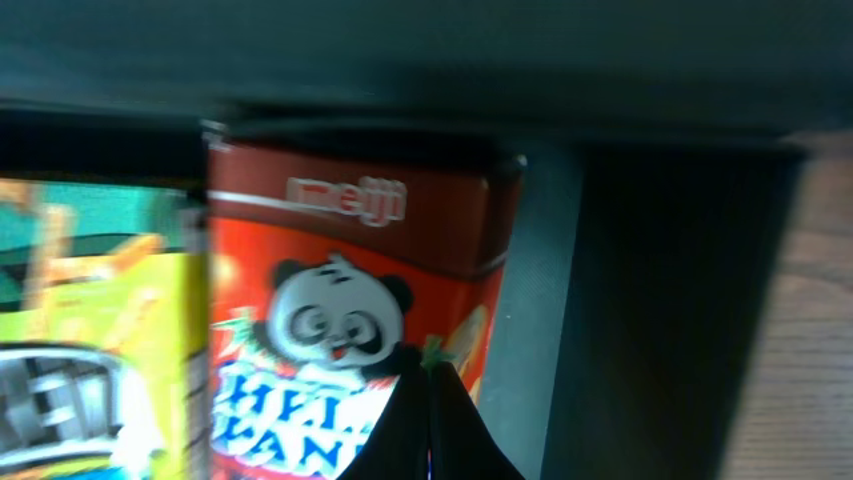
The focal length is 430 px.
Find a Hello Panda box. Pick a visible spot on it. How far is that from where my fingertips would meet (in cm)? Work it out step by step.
Where the fingertips would meet: at (421, 397), depth ≈ 9.5 cm
Hello Panda box: at (360, 242), depth ≈ 8.9 cm
Forward = object depth - fingertip depth = 8.9 - 9.5 = -0.6 cm
Right of the fingertips ≈ -1.2 cm
Down from the fingertips ≈ -3.4 cm
Distance = sqrt(forward^2 + right^2 + down^2) = sqrt((-0.6)^2 + (-1.2)^2 + (-3.4)^2) = 3.7 cm
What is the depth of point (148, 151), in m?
0.121
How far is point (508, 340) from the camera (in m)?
0.146
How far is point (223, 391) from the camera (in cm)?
10.1
